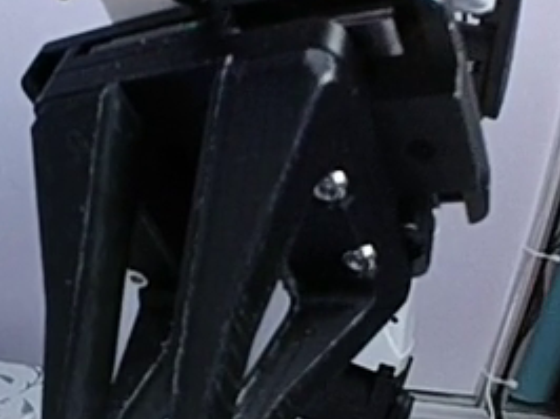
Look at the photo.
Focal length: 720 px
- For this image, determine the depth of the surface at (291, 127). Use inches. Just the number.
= 4.6
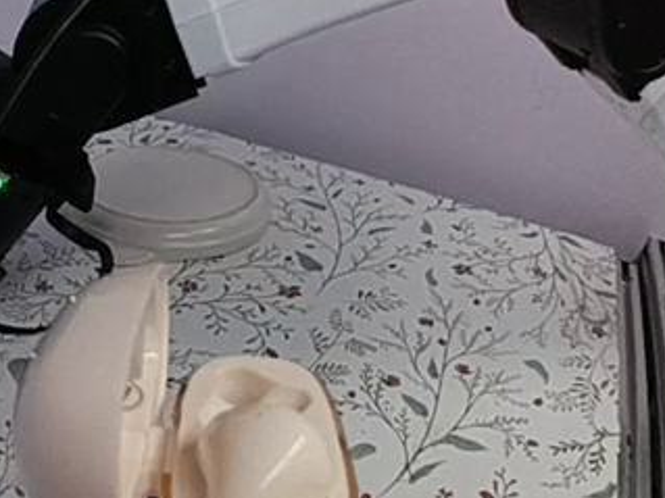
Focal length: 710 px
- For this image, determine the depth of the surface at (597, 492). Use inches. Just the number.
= 15.4
